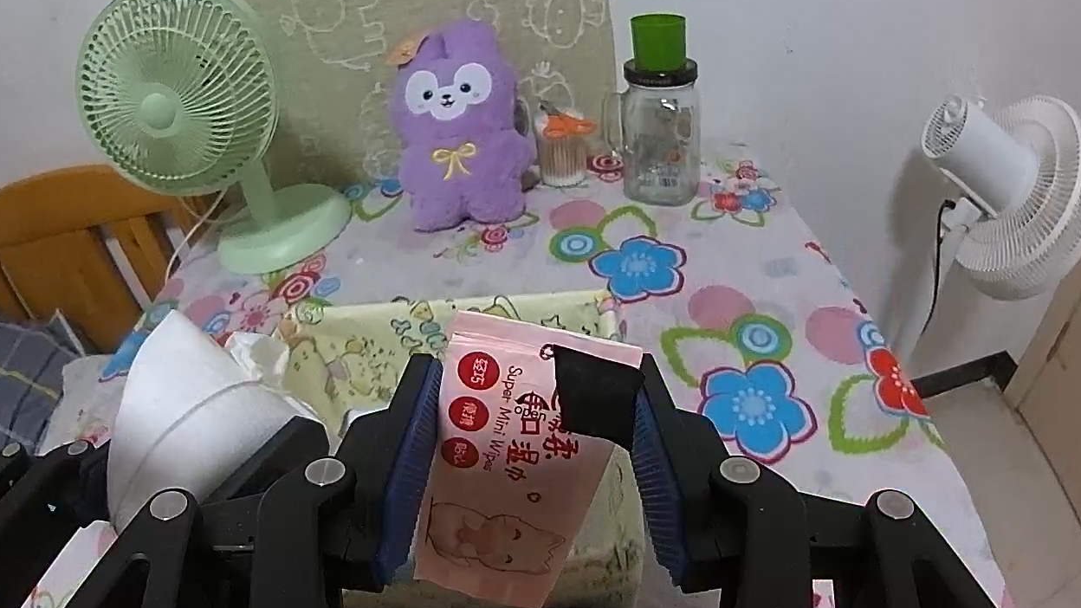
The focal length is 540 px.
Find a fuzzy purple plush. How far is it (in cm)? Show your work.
Location: (464, 155)
Edge pixels: (395, 130), (513, 117)
Size in pixels = √((513 - 395)² + (130 - 117)²) = 119 px
Physical size ≈ 12.5 cm
Distance = focal length × physical size / size in pixels = 540 × 12.5 / 119 = 56.7 cm
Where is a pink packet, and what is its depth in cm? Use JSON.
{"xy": [513, 483], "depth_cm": 10.8}
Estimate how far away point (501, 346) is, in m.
0.11
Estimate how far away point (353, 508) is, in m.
0.07
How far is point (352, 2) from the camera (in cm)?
55.5
